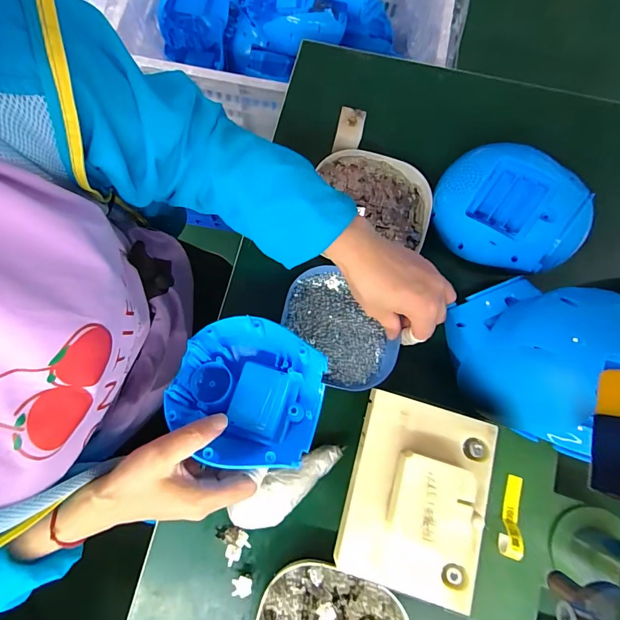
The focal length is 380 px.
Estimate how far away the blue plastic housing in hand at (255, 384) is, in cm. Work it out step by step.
Edge pixels: (164, 394), (324, 394)
Actual size: about 15.0 cm
Apparent size = 324 - 164 = 160 px
Depth = focal length * actual size / apparent size = 380 * 15.0 / 160 = 35.6 cm
